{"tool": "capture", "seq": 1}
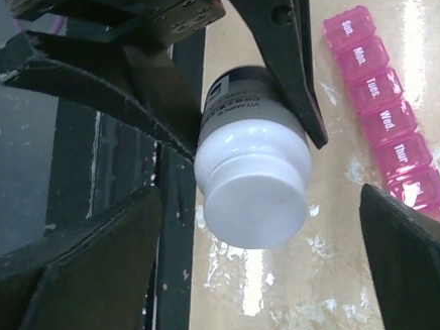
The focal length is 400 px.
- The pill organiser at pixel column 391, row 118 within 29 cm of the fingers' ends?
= Yes.
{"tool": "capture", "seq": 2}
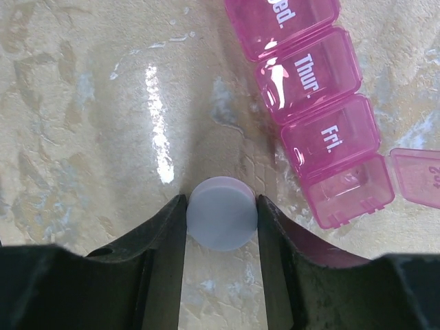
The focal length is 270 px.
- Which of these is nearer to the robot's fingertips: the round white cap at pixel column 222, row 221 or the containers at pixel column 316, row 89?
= round white cap
